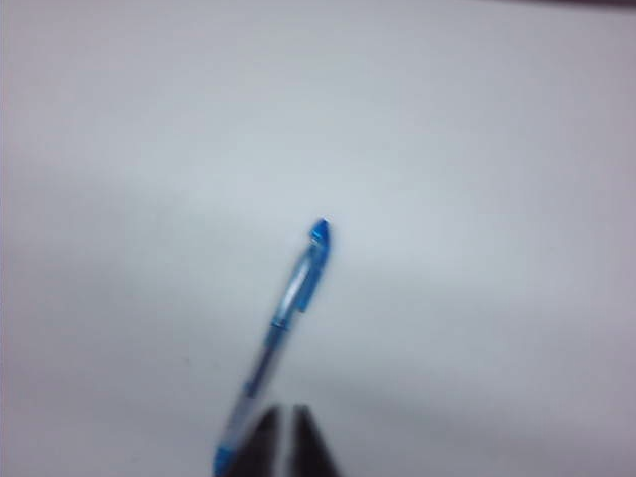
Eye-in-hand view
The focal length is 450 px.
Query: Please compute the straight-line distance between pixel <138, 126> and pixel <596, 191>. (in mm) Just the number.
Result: 284
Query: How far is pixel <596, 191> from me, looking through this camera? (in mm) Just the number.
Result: 255
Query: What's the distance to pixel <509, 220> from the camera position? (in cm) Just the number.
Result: 25.9
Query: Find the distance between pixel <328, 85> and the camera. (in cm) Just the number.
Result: 29.2
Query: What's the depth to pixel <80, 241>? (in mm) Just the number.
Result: 293
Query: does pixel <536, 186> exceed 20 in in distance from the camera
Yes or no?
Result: No.
